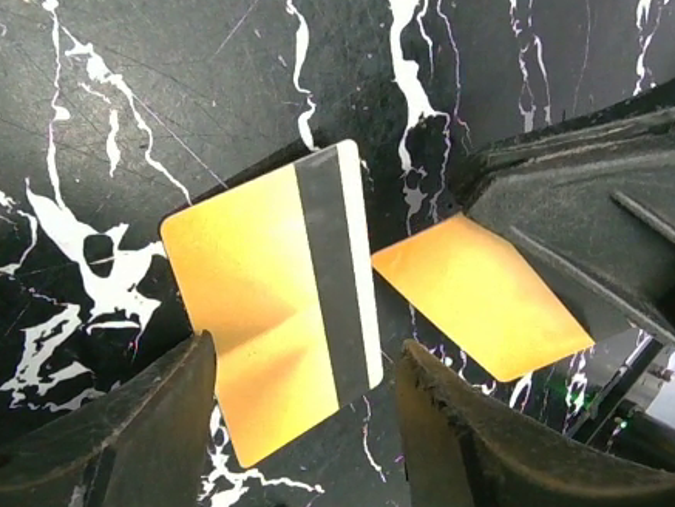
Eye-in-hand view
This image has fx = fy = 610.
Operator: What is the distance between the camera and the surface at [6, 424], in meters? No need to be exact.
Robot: That's 0.12 meters.
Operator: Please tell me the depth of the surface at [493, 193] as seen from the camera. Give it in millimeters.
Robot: Maybe 146 millimeters.
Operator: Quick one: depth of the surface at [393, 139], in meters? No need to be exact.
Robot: That's 0.17 meters.
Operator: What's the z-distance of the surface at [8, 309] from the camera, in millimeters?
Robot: The camera is 111 millimeters from the surface at [8, 309].
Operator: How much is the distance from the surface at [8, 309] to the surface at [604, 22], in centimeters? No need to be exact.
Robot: Around 23 centimeters.
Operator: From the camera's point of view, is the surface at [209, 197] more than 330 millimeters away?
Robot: no
